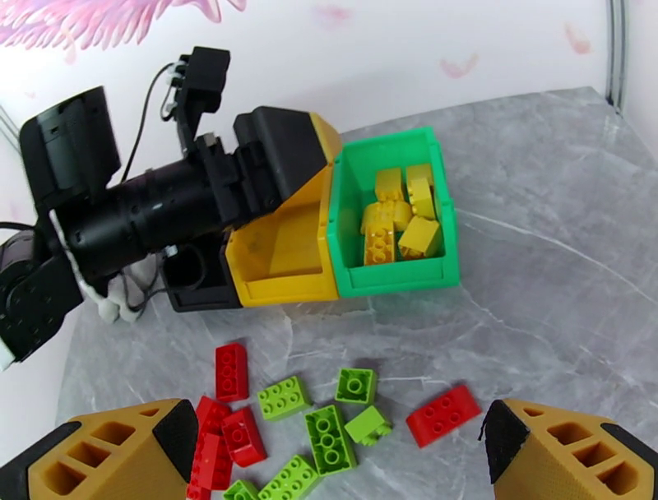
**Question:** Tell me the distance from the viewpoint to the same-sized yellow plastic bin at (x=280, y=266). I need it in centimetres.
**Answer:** Roughly 43.7 centimetres.

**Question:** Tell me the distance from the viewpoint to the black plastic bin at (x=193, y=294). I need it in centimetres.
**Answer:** Roughly 41.5 centimetres.

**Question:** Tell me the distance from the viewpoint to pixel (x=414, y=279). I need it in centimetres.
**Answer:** Roughly 32.4 centimetres.

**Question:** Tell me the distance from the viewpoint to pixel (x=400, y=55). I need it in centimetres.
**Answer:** Roughly 44.5 centimetres.

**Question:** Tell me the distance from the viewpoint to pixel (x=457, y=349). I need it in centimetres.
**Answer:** Roughly 30.5 centimetres.

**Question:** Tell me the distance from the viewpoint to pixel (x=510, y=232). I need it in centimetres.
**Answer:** Roughly 35.1 centimetres.

